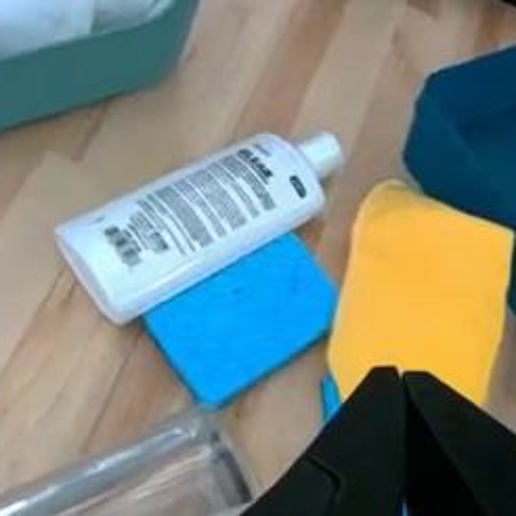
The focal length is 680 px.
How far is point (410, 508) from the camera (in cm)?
9.2
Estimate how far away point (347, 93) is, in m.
0.506
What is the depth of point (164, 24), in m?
0.405
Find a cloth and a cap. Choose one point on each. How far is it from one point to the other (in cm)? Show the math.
Cloth: at (420, 311), depth ≈ 40.3 cm
Cap: at (324, 149), depth ≈ 43.8 cm
Gap in the image plane ≈ 11.8 cm
Depth gap = 43.8 − 40.3 = 3.5 cm
Total distance = √(gap in the image plane² + depth gap²) = √(11.8² + 3.5²) = 12.3 cm
